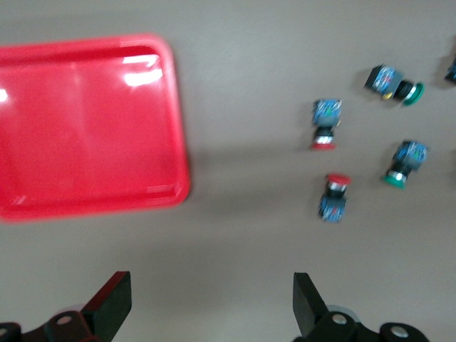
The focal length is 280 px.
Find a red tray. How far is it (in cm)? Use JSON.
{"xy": [92, 142], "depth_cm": 45.8}
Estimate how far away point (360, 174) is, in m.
0.489
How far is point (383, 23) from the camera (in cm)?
42.9
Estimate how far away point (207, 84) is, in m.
0.442
